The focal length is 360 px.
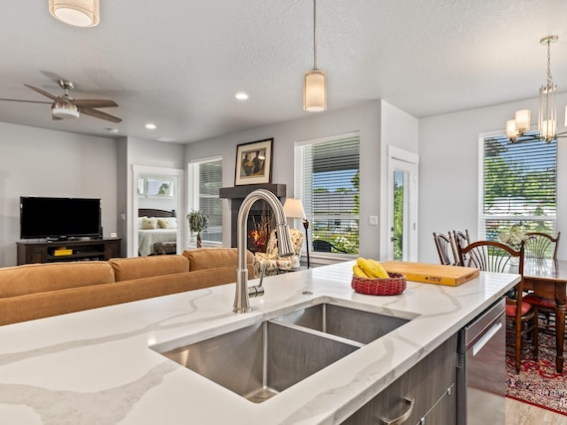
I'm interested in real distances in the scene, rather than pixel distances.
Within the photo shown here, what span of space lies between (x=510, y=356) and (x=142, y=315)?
302 cm

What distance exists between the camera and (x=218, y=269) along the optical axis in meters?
2.74

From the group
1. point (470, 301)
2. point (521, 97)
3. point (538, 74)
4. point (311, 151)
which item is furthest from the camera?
point (311, 151)

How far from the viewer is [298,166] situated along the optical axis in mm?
5371

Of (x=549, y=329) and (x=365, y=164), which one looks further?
(x=365, y=164)

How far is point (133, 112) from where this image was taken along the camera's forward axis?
5.06 m

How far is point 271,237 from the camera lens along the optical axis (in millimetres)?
5374

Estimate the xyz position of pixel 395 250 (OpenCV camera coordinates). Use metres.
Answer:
(1.52, 0.51, 4.83)

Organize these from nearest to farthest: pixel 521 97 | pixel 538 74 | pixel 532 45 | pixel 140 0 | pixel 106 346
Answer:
pixel 106 346, pixel 140 0, pixel 532 45, pixel 538 74, pixel 521 97

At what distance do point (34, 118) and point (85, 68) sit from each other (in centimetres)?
255

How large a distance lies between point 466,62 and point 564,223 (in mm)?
2332

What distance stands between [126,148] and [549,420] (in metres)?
6.76

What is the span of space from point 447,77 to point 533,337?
2559 millimetres

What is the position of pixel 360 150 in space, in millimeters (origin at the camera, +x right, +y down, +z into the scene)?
(1000, -803, 4627)

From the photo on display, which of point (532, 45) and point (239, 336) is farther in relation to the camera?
point (532, 45)

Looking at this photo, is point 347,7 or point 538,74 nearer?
point 347,7

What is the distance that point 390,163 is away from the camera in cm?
454

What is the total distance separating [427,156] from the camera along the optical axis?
5.13 meters

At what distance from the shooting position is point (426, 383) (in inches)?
40.6

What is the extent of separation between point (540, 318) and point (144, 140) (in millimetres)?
6658

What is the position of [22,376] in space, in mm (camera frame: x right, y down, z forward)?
(-548, 345, 767)

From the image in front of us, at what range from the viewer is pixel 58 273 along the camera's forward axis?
2.01 metres

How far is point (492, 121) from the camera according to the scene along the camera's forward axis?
14.9 ft
